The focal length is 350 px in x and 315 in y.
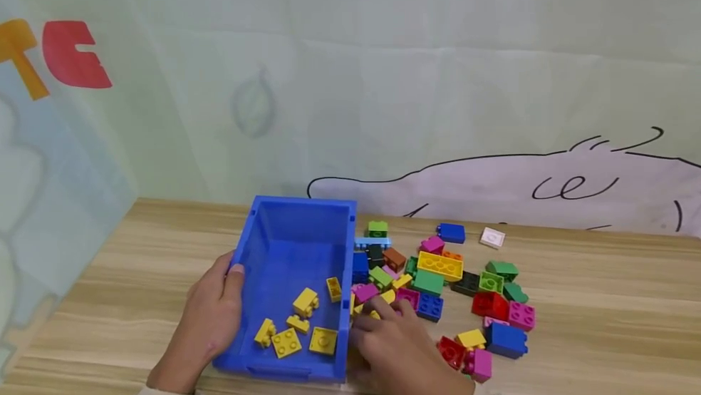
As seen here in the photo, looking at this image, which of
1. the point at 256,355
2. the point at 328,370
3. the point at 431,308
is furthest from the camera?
the point at 431,308

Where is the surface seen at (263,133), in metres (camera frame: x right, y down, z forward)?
(-0.130, -0.105, 0.503)

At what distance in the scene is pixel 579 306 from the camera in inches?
21.15

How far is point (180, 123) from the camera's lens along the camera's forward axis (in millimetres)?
497

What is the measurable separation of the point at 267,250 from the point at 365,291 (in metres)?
0.17

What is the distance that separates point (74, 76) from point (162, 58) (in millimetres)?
128

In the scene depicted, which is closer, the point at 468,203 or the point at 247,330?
the point at 247,330

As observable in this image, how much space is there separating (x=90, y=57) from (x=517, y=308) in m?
0.69

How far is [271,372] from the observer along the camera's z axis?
41.2 centimetres

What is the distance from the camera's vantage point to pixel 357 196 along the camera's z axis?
1.945 ft

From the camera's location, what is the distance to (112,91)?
45.5 cm

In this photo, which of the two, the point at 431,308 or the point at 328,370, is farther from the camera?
the point at 431,308

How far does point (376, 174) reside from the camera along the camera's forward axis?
55.2 centimetres

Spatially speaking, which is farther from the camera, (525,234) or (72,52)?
(525,234)

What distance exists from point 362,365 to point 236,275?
0.589ft

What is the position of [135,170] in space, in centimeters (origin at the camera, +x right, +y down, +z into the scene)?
(-37.0, -5.1, 57.3)

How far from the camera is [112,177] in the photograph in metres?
0.55

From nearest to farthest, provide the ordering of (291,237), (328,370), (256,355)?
(328,370)
(256,355)
(291,237)

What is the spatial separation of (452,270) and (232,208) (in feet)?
1.30

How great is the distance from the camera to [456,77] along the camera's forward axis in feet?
1.41

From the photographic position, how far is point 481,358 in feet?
1.47

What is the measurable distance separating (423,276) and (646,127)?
36.0 cm

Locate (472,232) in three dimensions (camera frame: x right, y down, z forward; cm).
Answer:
(20.8, 6.5, 61.7)
